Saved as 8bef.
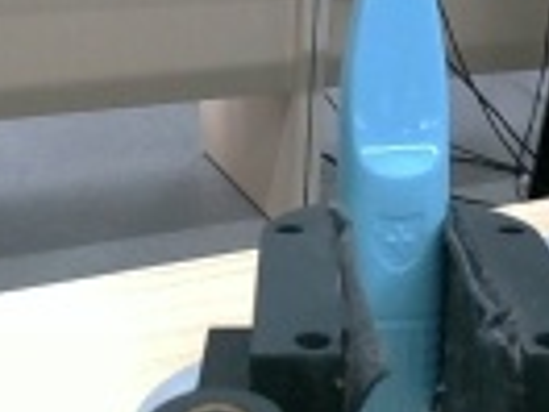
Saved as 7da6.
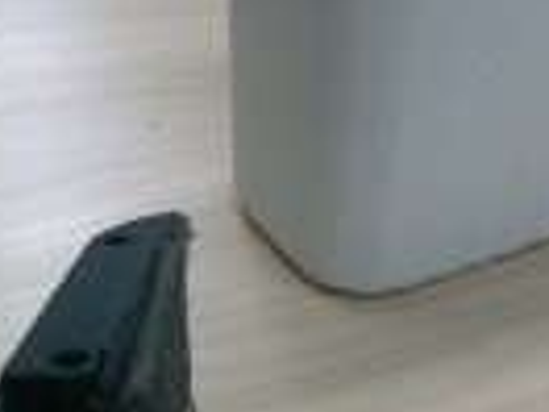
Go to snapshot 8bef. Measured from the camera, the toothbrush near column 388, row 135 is 94 mm away.
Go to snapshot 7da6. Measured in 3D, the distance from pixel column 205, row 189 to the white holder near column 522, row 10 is 110 mm.
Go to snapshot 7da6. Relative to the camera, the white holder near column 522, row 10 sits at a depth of 188 mm.
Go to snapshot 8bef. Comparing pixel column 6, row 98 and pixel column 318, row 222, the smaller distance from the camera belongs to pixel column 318, row 222.
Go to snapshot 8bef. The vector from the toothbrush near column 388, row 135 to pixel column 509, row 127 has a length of 1866 mm.
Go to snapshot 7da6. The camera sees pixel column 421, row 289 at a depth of 228 mm.
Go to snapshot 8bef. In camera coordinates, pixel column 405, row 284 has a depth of 97 mm.
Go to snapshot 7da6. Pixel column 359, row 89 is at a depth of 188 mm.
